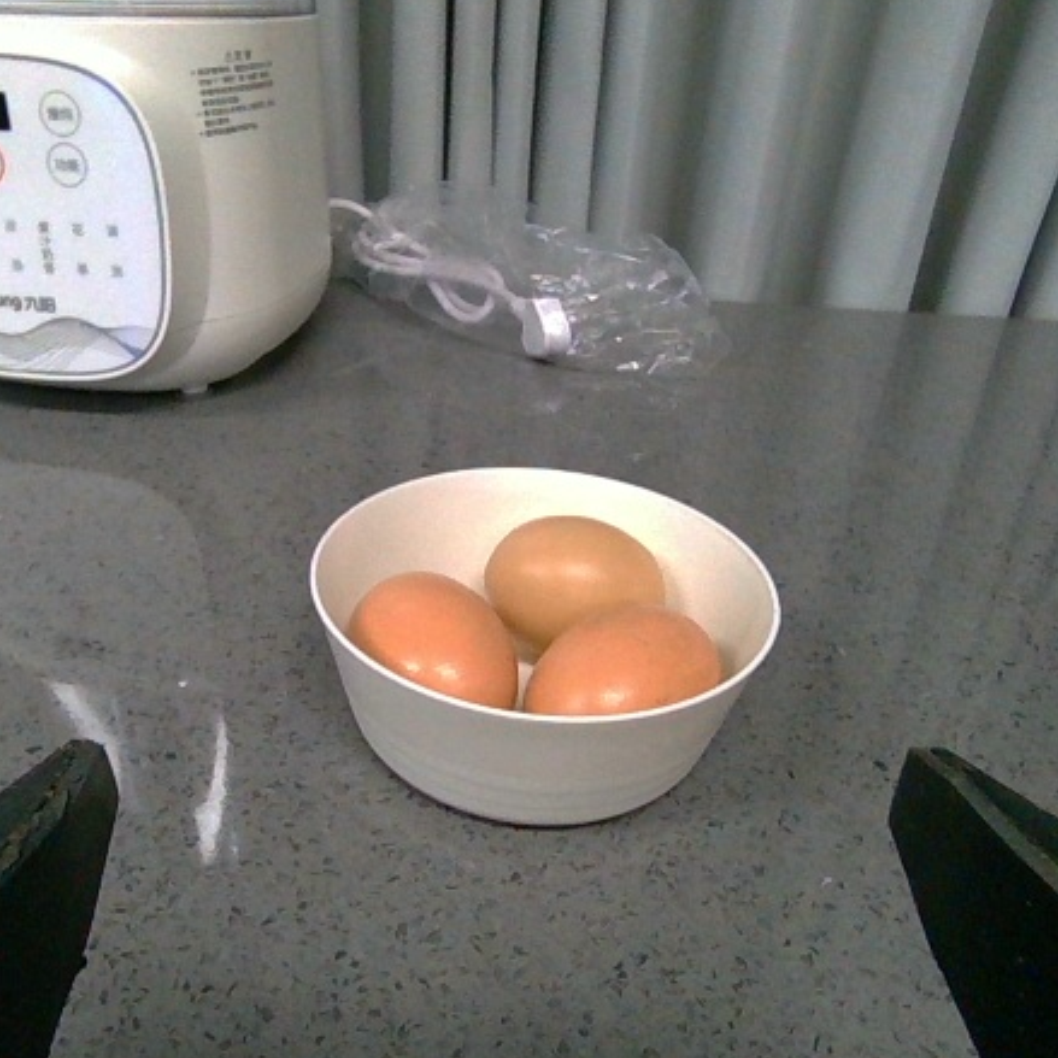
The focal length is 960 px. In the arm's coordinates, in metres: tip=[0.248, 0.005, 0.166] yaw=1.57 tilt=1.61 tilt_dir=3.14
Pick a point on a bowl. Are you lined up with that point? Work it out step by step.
Bowl: pixel (495, 762)
Where the gripper would land if it went straight down: below the picture
Offset right in the picture ≈ 0.011 m
Offset up in the picture ≈ 0.093 m
Picture right, in the arm's axes = (cos(yaw), sin(yaw)) = (cos(1.57), sin(1.57)) = (0.001, 1.000)
Picture up, in the arm's axes = (-sin(yaw), cos(yaw)) = (-1.000, 0.001)
Move = offset right * picture right + offset up * picture up = 0.011 * (0.001, 1.000) + 0.093 * (-1.000, 0.001) = (-0.093, 0.011) m
New position = tip + move = (0.248, 0.005) + (-0.093, 0.011) = (0.155, 0.016) m
Length of the move = sqrt((-0.093)^2 + 0.011^2) = 0.094 m
Lined up (within 0.02 m)? 0.094 >= 0.02, so no
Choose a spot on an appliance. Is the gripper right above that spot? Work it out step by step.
Appliance: pixel (83, 169)
Where the gripper would land if it went straight down: below the picture
Offset right in the picture ≈ -0.137 m
Offset up in the picture ≈ 0.331 m
Picture right, in the arm's axes = (cos(yaw), sin(yaw)) = (cos(1.57), sin(1.57)) = (0.001, 1.000)
Picture up, in the arm's axes = (-sin(yaw), cos(yaw)) = (-1.000, 0.001)
Move = offset right * picture right + offset up * picture up = -0.137 * (0.001, 1.000) + 0.331 * (-1.000, 0.001) = (-0.331, -0.137) m
New position = tip + move = (0.248, 0.005) + (-0.331, -0.137) = (-0.083, -0.132) m
Length of the move = sqrt((-0.331)^2 + (-0.137)^2) = 0.358 m
Lined up (within 0.02 m)? 0.358 >= 0.02, so no
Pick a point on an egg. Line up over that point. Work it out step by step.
Egg: pixel (420, 622)
Where the gripper would land if it went straight down: below the picture
Offset right in the picture ≈ -0.006 m
Offset up in the picture ≈ 0.126 m
Picture right, in the arm's axes = (cos(yaw), sin(yaw)) = (cos(1.57), sin(1.57)) = (0.001, 1.000)
Picture up, in the arm's axes = (-sin(yaw), cos(yaw)) = (-1.000, 0.001)
Move = offset right * picture right + offset up * picture up = -0.006 * (0.001, 1.000) + 0.126 * (-1.000, 0.001) = (-0.126, -0.006) m
New position = tip + move = (0.248, 0.005) + (-0.126, -0.006) = (0.122, -0.001) m
Length of the move = sqrt((-0.126)^2 + (-0.006)^2) = 0.126 m
Already lined up (within 0.02 m)? 0.126 >= 0.02, so no
